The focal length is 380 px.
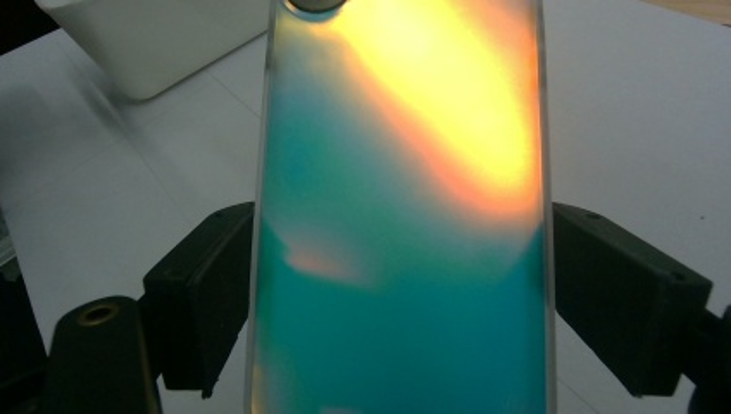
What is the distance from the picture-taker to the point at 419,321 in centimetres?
8.0

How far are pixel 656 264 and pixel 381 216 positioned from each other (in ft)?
0.169

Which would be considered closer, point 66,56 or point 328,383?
point 328,383

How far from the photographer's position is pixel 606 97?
26.8 centimetres

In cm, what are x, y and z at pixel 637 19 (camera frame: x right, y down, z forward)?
(22.5, -15.5, 30.8)

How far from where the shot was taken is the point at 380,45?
87mm

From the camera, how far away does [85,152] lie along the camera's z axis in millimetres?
317

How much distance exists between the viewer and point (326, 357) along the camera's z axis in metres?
0.079

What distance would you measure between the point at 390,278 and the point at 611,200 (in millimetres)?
203

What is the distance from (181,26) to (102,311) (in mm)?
318

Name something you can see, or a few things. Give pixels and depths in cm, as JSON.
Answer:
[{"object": "long white bin", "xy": [157, 42], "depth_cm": 30.7}, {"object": "case", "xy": [406, 197], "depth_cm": 8.3}]

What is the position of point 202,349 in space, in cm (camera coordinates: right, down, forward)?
(-2.9, 2.5, 6.6)

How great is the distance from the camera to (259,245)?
0.269 feet

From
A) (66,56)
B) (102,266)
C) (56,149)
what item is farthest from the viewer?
(66,56)

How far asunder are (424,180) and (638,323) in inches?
1.90

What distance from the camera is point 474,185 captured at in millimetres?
84

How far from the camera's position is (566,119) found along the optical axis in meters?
0.262

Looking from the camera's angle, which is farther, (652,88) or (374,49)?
(652,88)
